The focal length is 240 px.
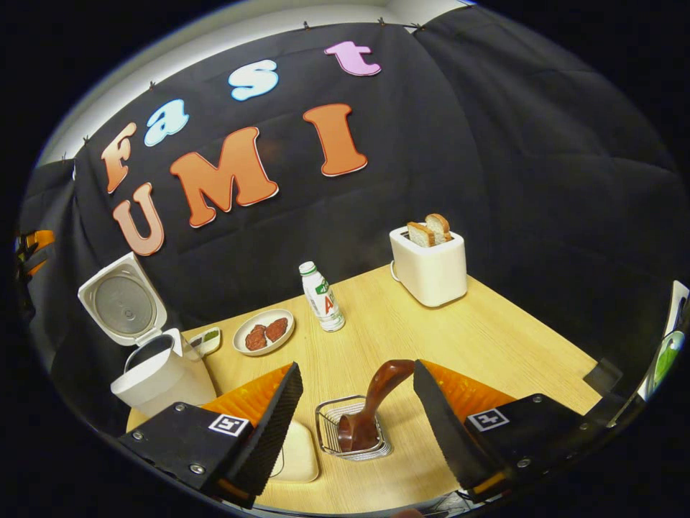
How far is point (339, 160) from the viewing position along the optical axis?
0.747 m

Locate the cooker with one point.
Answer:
(160, 378)

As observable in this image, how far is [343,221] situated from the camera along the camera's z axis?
0.826 metres

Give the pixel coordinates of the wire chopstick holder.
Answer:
(330,432)

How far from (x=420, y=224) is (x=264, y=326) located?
543 mm

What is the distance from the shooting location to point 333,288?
0.777 metres

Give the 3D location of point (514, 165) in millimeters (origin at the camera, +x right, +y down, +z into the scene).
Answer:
(629, -405, 629)

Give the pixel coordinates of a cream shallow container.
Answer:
[297, 453]

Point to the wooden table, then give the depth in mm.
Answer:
(502, 338), 322 mm

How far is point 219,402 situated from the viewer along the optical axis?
0.081 metres

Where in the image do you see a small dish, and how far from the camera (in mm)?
(207, 338), 664 mm

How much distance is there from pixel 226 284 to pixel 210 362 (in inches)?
14.99

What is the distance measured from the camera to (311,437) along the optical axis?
25.6 centimetres

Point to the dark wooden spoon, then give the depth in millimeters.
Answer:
(383, 385), 163 millimeters

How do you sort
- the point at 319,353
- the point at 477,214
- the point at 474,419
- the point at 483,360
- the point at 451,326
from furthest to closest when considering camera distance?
the point at 477,214 > the point at 319,353 > the point at 451,326 > the point at 483,360 > the point at 474,419

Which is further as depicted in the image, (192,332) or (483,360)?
(192,332)

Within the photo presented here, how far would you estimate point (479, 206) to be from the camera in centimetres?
86.8

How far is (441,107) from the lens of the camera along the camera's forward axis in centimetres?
69.9

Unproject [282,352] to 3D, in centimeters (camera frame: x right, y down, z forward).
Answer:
(-15.7, 25.8, 51.4)

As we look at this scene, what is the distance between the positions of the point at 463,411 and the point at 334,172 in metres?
0.812

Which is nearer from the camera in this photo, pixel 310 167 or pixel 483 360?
pixel 483 360

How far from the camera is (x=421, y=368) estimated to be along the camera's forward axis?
12.7cm

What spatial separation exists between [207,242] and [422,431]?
89.2cm
